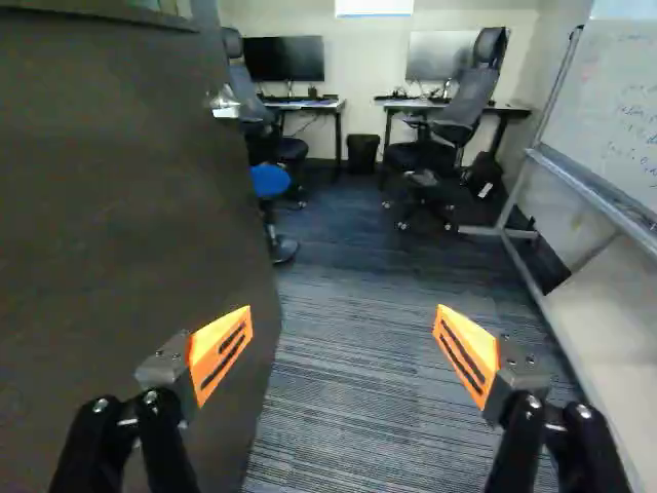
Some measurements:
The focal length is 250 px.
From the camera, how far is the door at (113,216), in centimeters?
Depth: 34.0 centimeters.
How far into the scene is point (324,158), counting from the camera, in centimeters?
It's roughly 316.2 centimeters from the lens.
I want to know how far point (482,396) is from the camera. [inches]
It's 4.8 inches away.
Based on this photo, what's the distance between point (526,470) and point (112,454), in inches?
Somewhere around 6.3 inches.
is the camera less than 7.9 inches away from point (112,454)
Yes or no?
yes
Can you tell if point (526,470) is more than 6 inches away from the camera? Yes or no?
no
